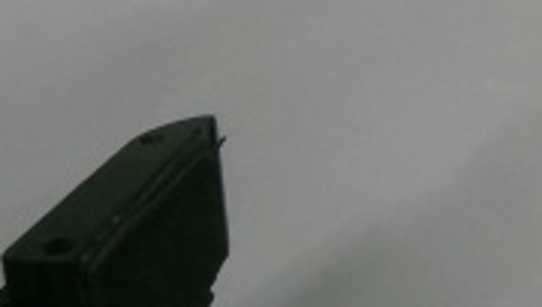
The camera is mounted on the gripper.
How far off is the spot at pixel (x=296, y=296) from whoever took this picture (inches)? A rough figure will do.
5 inches
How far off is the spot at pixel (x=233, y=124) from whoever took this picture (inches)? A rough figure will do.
6 inches
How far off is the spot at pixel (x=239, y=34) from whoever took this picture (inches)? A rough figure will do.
7 inches
